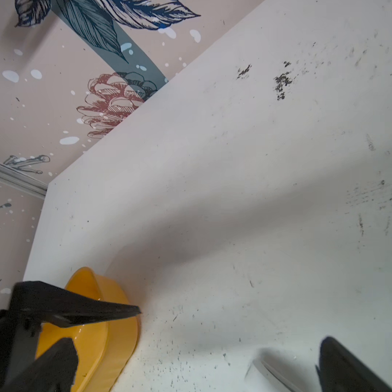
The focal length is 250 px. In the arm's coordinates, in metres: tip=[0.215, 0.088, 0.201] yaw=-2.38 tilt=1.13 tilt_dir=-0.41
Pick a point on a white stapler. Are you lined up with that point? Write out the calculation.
White stapler: pixel (279, 391)
Going straight down, the gripper lands at: (326, 353)
Offset right in the image ≈ -0.036 m
Offset up in the image ≈ -0.026 m
Image right, in the arm's axes = (cos(yaw), sin(yaw)) = (cos(-2.38), sin(-2.38)) = (-0.724, -0.690)
Image up, in the arm's axes = (-sin(yaw), cos(yaw)) = (0.690, -0.724)
Move = offset right * image right + offset up * image up = -0.036 * (-0.724, -0.690) + (-0.026) * (0.690, -0.724) = (0.008, 0.044) m
Goal = tip + move = (0.215, 0.088) + (0.008, 0.044) = (0.223, 0.132) m
Distance to move = sqrt(0.008^2 + 0.044^2) = 0.045 m
Lined up (within 0.02 m)? 0.045 >= 0.02, so no
